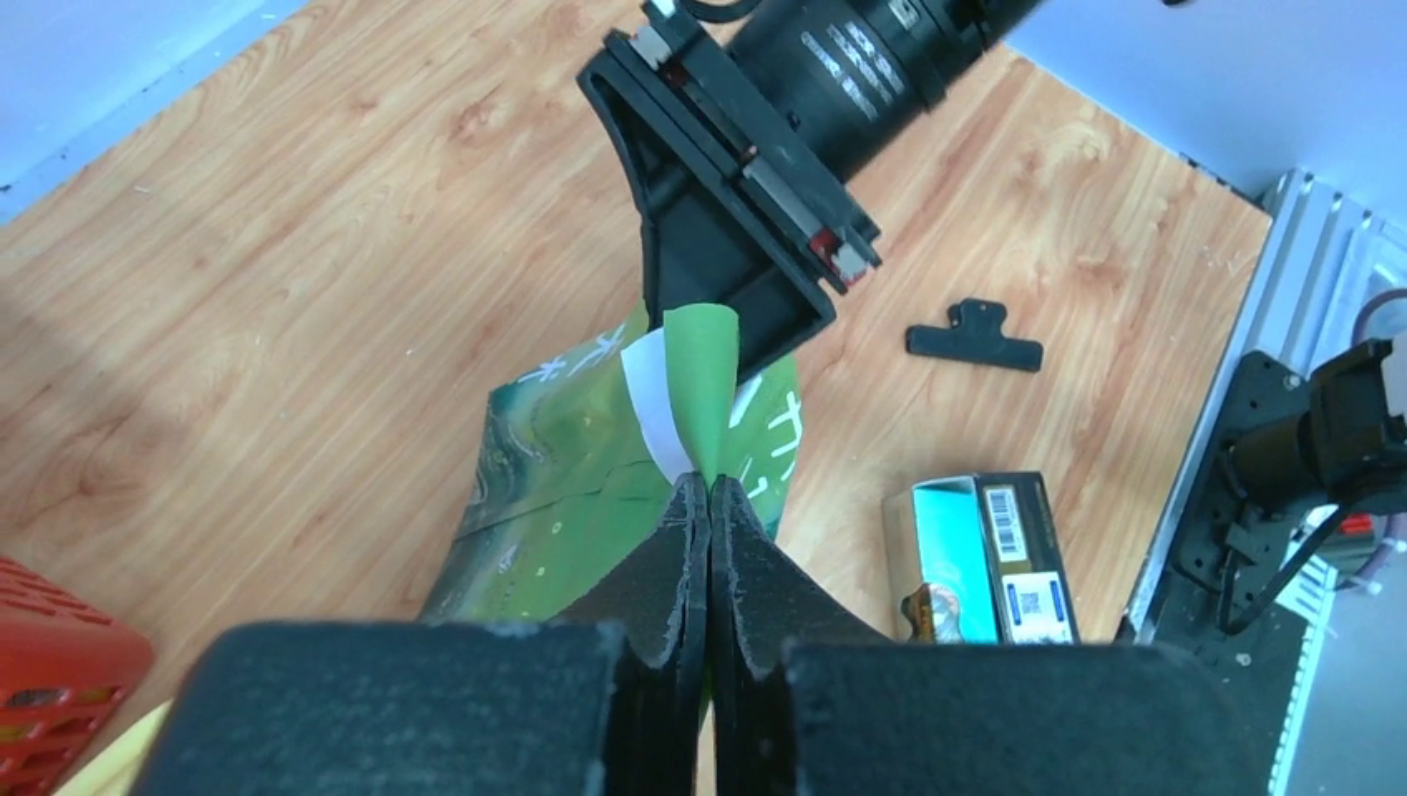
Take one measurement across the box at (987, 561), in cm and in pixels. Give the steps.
True size ~ 10.1 cm
Edge pixels: (889, 569), (1059, 556)
Size in pixels = sqrt((1059 - 889)**2 + (569 - 556)**2) = 170 px
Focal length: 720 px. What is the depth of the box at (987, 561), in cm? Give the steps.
Depth = focal length * true size / size in pixels = 720 * 10.1 / 170 = 42.8 cm
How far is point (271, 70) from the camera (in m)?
0.48
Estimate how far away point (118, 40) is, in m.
0.45
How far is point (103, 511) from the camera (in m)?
0.38
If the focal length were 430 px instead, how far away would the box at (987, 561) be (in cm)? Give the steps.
Depth = focal length * true size / size in pixels = 430 * 10.1 / 170 = 25.5 cm
